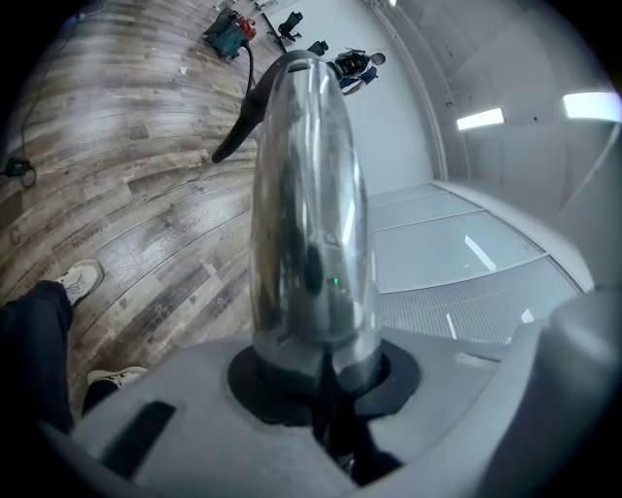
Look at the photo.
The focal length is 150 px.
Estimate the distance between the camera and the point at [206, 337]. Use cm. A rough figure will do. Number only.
57
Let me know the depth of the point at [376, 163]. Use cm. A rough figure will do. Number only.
320
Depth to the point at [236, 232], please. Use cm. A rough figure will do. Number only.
87
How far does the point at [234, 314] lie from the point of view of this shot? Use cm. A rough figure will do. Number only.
75
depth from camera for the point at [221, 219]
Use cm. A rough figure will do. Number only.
78
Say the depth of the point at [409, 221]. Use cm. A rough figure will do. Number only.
179
